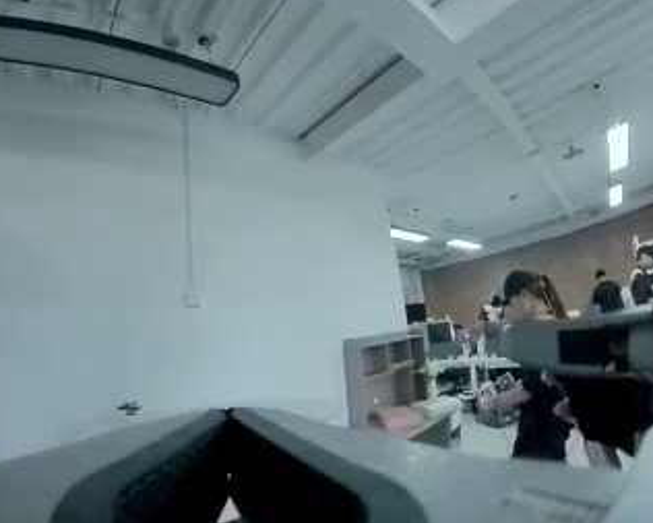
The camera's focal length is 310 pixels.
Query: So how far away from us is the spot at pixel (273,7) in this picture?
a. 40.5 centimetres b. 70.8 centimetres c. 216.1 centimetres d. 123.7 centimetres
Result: d. 123.7 centimetres
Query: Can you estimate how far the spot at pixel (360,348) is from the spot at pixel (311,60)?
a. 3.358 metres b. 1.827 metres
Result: b. 1.827 metres
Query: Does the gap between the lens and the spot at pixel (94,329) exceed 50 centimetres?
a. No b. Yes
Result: b. Yes
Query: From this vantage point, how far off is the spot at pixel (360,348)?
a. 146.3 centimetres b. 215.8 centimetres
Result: b. 215.8 centimetres
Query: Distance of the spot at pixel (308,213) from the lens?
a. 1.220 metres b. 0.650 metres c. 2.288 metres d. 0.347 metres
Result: c. 2.288 metres
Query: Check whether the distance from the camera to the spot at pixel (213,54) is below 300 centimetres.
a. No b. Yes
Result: b. Yes
